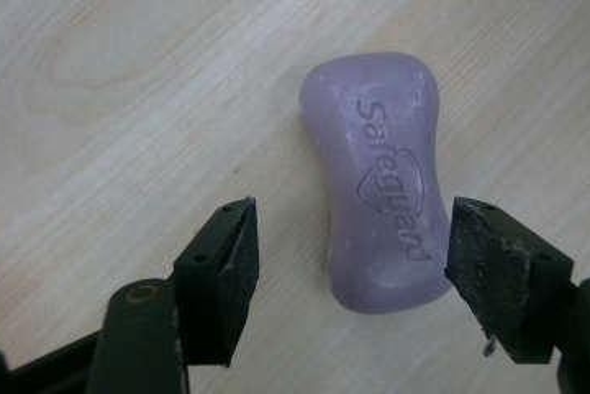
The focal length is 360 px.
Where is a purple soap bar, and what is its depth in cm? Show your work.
Location: (367, 94)
Edges: (364, 55), (392, 310)
Apparent span = √((392 − 364)² + (310 − 55)²) = 257 px
True span ≈ 9.1 cm
Depth = focal length × true span ÷ apparent span = 360 × 9.1 ÷ 257 = 12.7 cm
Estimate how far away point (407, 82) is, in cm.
12.3
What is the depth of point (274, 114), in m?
0.144
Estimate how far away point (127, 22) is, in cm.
13.4
